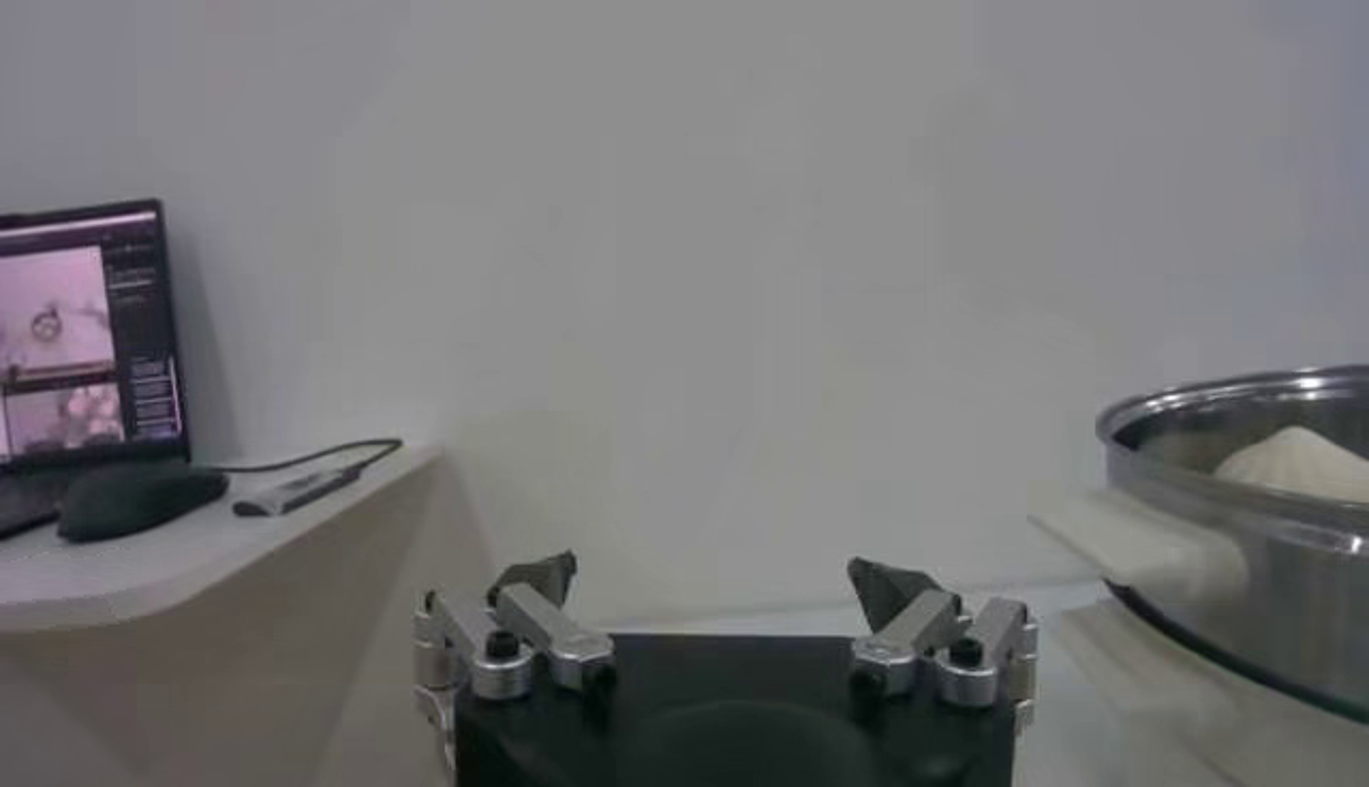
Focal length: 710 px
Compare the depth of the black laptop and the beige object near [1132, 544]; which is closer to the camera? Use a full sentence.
Weighing the black laptop against the beige object near [1132, 544] for camera distance, the nearer is the beige object.
